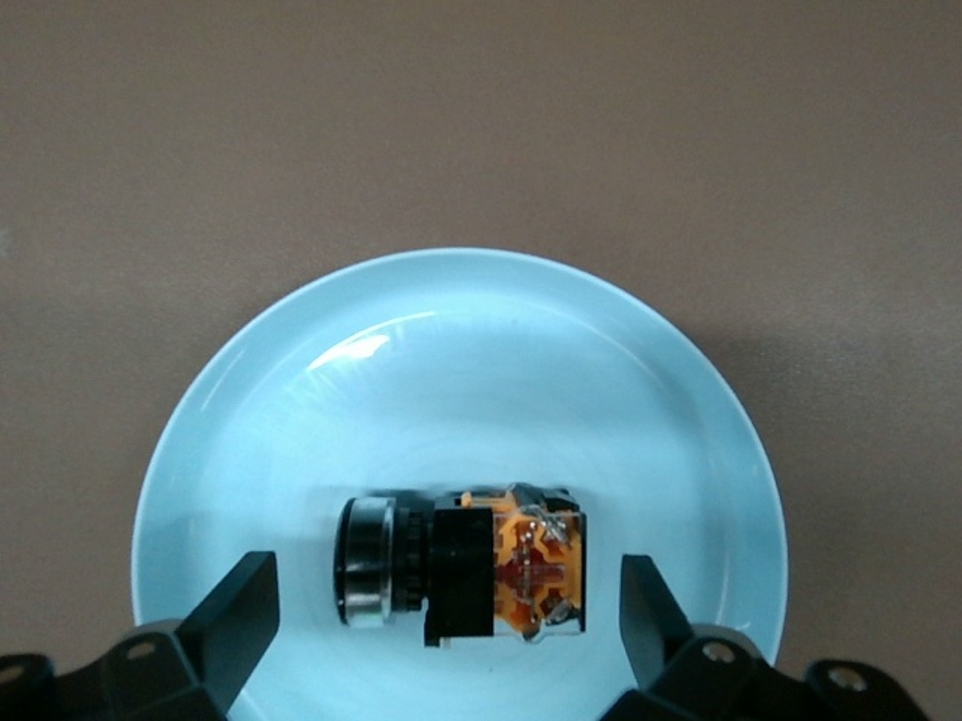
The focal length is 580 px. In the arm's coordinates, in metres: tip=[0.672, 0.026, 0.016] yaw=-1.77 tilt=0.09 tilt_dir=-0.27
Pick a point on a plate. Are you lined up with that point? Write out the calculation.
Plate: pixel (432, 371)
Spot straight below the gripper: (449, 586)
Offset right in the image ~ -0.005 m
Offset up in the image ~ 0.061 m
Image right, in the arm's axes = (cos(yaw), sin(yaw)) = (cos(-1.77), sin(-1.77)) = (-0.198, -0.980)
Image up, in the arm's axes = (-sin(yaw), cos(yaw)) = (0.980, -0.198)
Move = offset right * image right + offset up * image up = -0.005 * (-0.198, -0.980) + 0.061 * (0.980, -0.198) = (0.061, -0.007) m
Goal = tip + move = (0.672, 0.026) + (0.061, -0.007) = (0.733, 0.019) m
Length of the move = sqrt(0.061**2 + (-0.007)**2) = 0.061 m
Lined up (within 0.02 m)? 0.061 >= 0.02, so no
